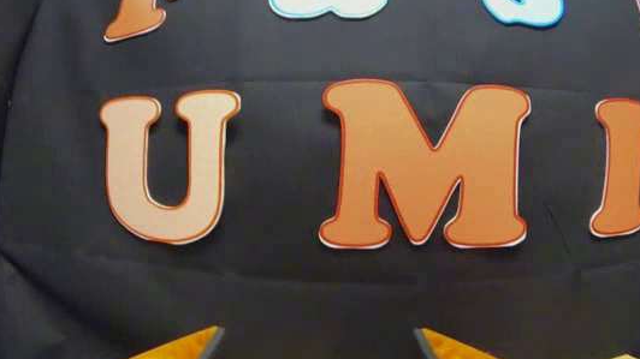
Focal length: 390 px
Question: For this image, determine the depth of the spot at pixel column 478, row 328.
Answer: 688 mm.

Question: distance from the spot at pixel column 163, row 228 to the spot at pixel column 130, row 250?
Answer: 116 mm.

Question: When you look at this picture and think about how far things are from the camera, which would you say is nearer, the spot at pixel column 616, row 81 or the spot at pixel column 23, row 0?
Answer: The spot at pixel column 616, row 81.

Question: How far does the spot at pixel column 136, row 112 lie from the point of view of this shot?
Answer: 777 mm.

